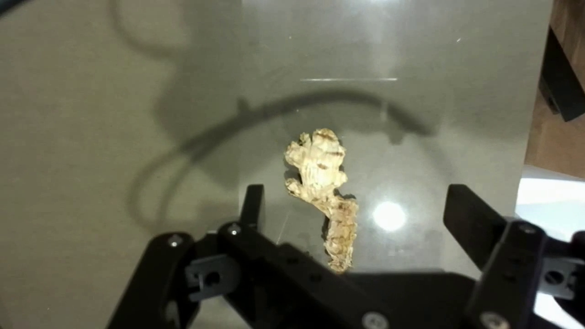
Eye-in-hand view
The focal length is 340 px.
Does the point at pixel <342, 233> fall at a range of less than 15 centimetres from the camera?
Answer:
no
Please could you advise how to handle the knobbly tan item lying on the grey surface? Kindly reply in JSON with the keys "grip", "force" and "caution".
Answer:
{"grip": "close the fingers across a narrow part of its body", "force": "gentle to moderate", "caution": "avoid snapping off the protruding knobs"}
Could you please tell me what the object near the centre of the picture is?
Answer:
It looks like a knobbly, pale tan piece of ginger root.
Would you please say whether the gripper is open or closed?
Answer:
The gripper is open, with its two black fingers well apart.
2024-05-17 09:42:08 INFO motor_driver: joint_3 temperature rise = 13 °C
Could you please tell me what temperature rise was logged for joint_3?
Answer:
13 °C
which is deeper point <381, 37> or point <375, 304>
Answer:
point <381, 37>
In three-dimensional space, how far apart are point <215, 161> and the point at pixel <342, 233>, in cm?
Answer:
10.3 centimetres
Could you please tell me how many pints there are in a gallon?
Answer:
Eight pints
